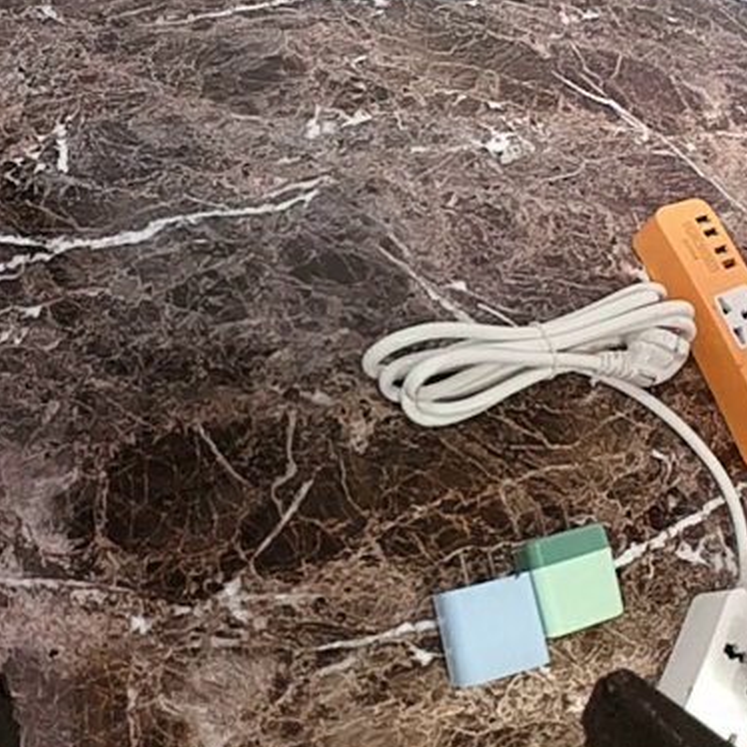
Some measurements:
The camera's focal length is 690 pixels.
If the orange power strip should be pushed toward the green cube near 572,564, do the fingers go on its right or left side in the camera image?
right
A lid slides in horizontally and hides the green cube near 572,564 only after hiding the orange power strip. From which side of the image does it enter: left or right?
right
